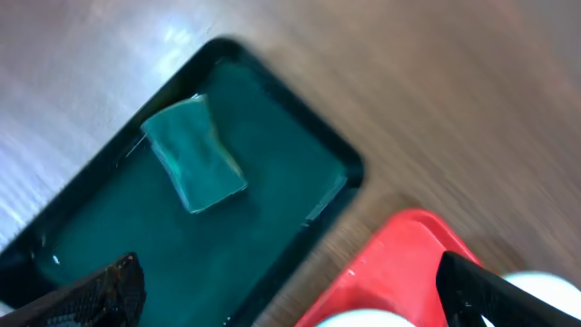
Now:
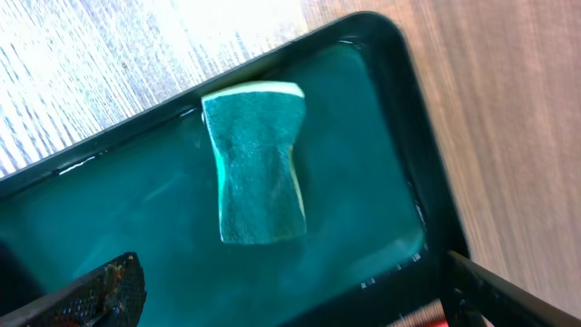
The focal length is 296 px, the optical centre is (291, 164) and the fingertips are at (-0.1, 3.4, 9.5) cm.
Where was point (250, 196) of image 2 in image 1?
[197, 173]
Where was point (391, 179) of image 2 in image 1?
[297, 132]
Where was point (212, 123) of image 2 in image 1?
[153, 136]
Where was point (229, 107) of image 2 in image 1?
[159, 123]
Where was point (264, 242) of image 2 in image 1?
[221, 199]
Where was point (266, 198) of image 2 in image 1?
[208, 170]
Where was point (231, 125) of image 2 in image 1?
[165, 133]
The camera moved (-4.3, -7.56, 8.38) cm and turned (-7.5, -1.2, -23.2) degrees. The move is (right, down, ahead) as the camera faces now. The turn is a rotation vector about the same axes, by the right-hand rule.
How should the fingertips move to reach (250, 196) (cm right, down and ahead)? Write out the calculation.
Match in image 1: (197, 173)
Lens distortion: small
Without the rotation = (197, 173) rotated by (7.5, 1.2, 23.2) degrees = (214, 98)
Disparity in y = 98 - 196 = -98 px
Pixels from centre = 98 - 164 = -66 px
Depth = (focal length · move down - pixels from centre · move ahead) / disparity = (296 · (-7.56) - (-66) · 8.38) / (-98) = (-2237.76 - (-553.08)) / (-98) = -1684.68 / (-98) = 17.2 cm
Right of the camera = (x - centre x) · depth / focal length = (250 - 291) · 17.2 / 296 = -2.4 cm
Down from the camera = (y - centre y) · depth / focal length = (196 - 164) · 17.2 / 296 = 1.9 cm
From the fingertips = (right, down, depth) - fingertips = (-2.4, 1.9, 17.2) - (-0.1, 3.4, 9.5) = (-2.3, -1.5, 7.7) cm
Is that point where the fingertips would close? no
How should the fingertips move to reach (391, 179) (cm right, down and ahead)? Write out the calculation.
Match in image 1: (297, 132)
Lens distortion: small
Without the rotation = (297, 132) rotated by (7.5, 1.2, 23.2) degrees = (324, 99)
Disparity in y = 99 - 179 = -80 px
Pixels from centre = 99 - 164 = -65 px
Depth = (focal length · move down - pixels from centre · move ahead) / disparity = (296 · (-7.56) - (-65) · 8.38) / (-80) = (-2237.76 - (-544.7)) / (-80) = -1693.06 / (-80) = 21.2 cm
Right of the camera = (x - centre x) · depth / focal length = (391 - 291) · 21.2 / 296 = 7.2 cm
Down from the camera = (y - centre y) · depth / focal length = (179 - 164) · 21.2 / 296 = 1.1 cm
From the fingertips = (right, down, depth) - fingertips = (7.2, 1.1, 21.2) - (-0.1, 3.4, 9.5) = (7.3, -2.3, 11.7) cm
Is that point where the fingertips would close? no
